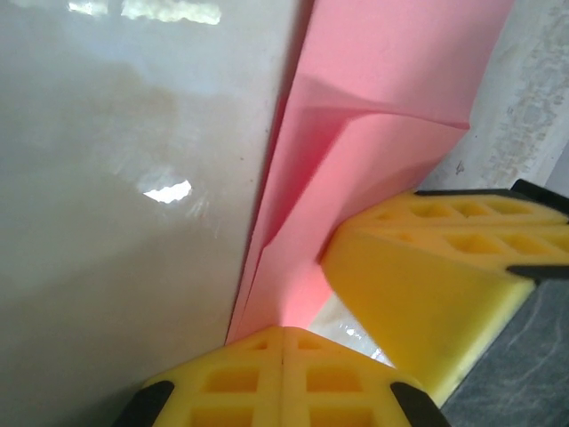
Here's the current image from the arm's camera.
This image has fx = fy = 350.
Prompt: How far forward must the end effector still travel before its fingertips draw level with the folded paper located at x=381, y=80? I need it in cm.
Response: 1.2 centimetres.

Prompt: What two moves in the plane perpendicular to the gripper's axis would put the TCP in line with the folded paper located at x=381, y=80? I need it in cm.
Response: Right: 2.1 centimetres, up: 6.5 centimetres.

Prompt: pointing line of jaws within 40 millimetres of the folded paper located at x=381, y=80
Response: no

